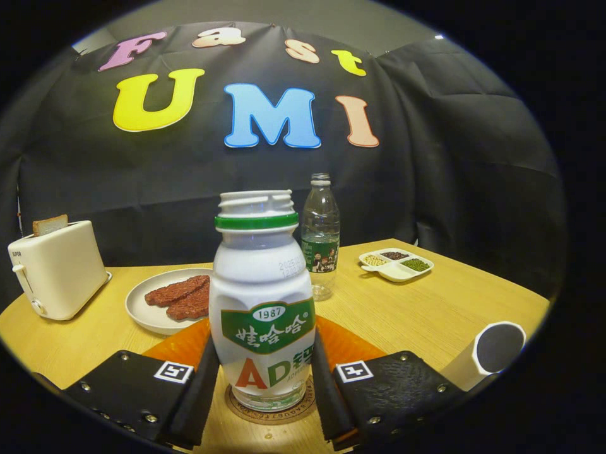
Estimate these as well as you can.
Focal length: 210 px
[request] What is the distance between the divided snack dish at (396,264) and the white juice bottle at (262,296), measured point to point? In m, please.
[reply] 0.419 m
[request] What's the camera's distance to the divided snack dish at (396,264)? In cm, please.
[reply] 42.3 cm
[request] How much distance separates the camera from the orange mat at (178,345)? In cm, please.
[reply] 7.4 cm
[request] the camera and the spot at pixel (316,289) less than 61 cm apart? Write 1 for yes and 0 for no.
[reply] 1
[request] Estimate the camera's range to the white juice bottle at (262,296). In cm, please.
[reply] 7.7 cm
